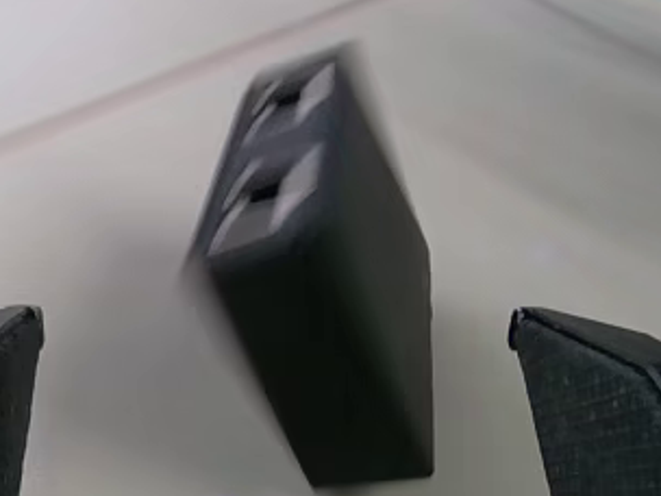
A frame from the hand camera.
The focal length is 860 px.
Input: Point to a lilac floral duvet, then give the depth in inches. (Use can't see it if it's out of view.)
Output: can't see it
Input: What's the depth to point (357, 479)? Give it in inches.
Output: 4.8in
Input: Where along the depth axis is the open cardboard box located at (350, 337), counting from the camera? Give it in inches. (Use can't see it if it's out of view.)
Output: can't see it
Input: Find a small black box. Give the pixel, then the depth in inches. (Use can't see it if it's out of view.)
Output: (320, 273), 4.1in
